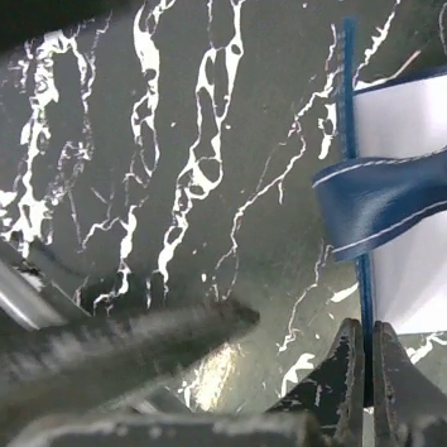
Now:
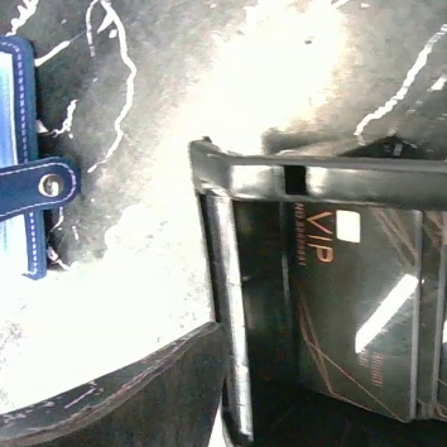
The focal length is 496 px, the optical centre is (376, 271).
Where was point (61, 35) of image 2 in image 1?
[413, 47]
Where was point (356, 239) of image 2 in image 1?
out of view
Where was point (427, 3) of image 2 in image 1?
out of view
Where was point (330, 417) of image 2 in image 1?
out of view
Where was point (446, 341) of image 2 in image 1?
out of view
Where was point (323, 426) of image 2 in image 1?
out of view
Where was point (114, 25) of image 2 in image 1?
out of view
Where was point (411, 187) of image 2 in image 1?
out of view
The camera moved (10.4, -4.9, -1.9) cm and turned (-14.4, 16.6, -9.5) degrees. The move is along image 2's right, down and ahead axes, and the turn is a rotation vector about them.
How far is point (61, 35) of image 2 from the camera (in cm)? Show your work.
In image 1: (413, 47)
Lens distortion: too large to triangulate
Estimated depth ≈ 19.4 cm
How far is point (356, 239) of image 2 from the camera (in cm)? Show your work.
In image 1: out of view, so can't triangulate
Estimated depth ≈ 17.8 cm
